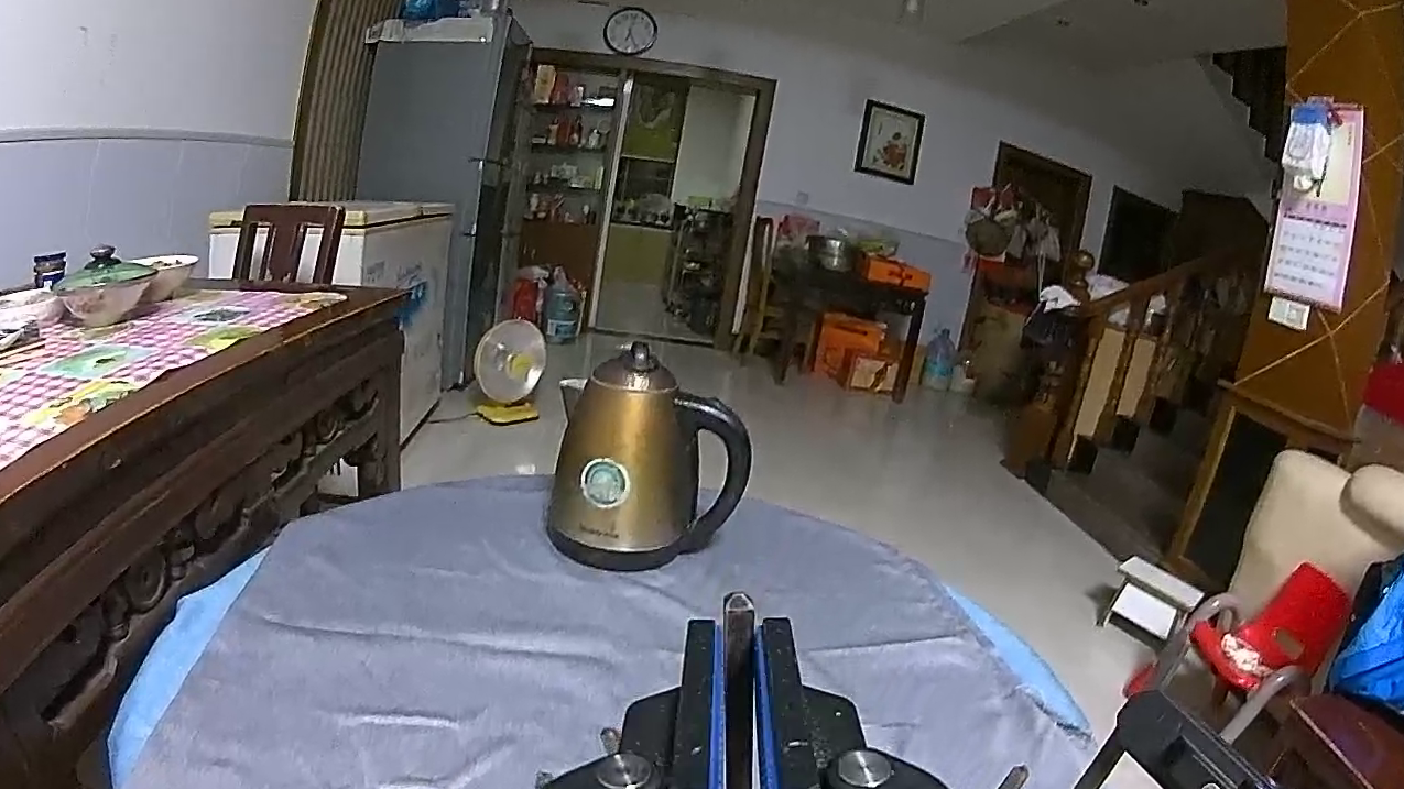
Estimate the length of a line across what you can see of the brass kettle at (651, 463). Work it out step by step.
True span ~ 22.2 cm
Edge pixels: (635, 571), (667, 368)
Span in pixels = sqrt((667 - 635)**2 + (571 - 368)**2) = 206 px
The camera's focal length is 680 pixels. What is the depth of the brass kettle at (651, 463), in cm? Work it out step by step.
Depth = focal length * true span / span in pixels = 680 * 22.2 / 206 = 73.3 cm
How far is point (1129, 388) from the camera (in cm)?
321.8
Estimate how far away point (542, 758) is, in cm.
45.8
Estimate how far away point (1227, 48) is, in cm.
293.9
